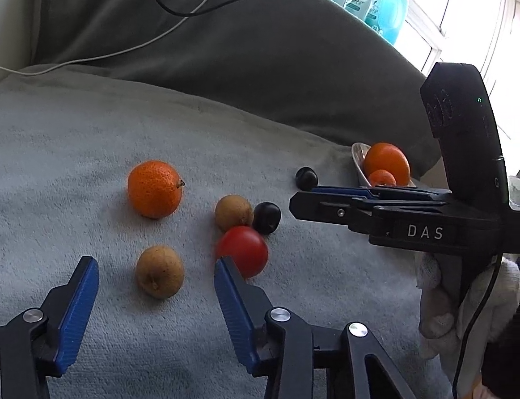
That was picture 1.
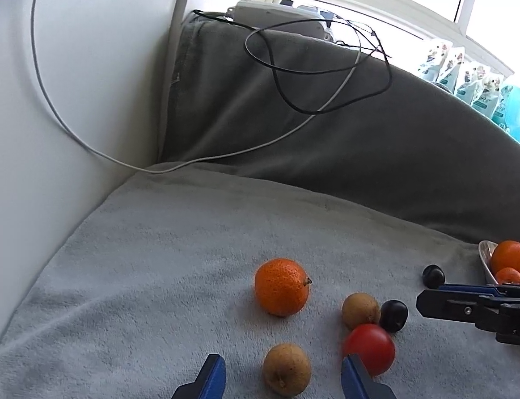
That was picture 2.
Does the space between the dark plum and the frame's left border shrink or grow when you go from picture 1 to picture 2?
Grow
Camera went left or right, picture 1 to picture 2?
Left
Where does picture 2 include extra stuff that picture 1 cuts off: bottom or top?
Top
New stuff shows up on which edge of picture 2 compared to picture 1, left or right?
Left
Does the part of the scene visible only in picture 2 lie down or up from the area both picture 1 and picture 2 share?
Up
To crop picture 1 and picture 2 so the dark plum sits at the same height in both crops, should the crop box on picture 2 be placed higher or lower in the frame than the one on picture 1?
Lower
